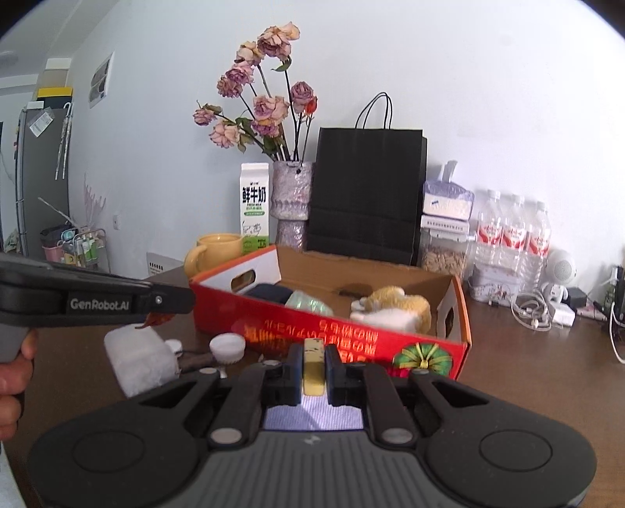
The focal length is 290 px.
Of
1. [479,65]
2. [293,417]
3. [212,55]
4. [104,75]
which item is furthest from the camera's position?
[104,75]

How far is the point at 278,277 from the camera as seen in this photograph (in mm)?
547

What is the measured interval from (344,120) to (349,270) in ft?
1.449

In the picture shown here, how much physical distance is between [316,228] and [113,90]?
1699mm

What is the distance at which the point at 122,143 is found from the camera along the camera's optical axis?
1.203 meters

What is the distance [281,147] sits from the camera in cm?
66.1

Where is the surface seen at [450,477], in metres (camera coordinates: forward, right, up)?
(0.040, 0.025, -0.036)

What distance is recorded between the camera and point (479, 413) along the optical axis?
0.192 ft

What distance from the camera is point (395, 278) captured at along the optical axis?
469 mm

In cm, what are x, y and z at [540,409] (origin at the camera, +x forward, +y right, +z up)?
(22.7, 25.4, -14.3)

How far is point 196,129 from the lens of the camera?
92.6 cm

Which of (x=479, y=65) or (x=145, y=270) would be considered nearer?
(x=479, y=65)

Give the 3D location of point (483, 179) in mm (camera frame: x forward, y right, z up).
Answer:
(563, 395, 239)

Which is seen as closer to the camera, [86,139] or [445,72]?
[445,72]

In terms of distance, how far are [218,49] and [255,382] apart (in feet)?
3.910

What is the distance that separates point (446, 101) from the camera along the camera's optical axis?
0.542 metres

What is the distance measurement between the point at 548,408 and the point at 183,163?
49.79 inches

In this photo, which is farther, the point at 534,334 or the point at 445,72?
the point at 445,72

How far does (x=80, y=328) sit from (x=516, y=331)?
0.699 meters

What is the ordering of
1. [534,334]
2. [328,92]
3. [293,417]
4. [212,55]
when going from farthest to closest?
1. [212,55]
2. [328,92]
3. [534,334]
4. [293,417]

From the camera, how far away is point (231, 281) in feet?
1.374

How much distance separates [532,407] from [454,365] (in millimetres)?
127

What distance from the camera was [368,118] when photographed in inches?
25.24
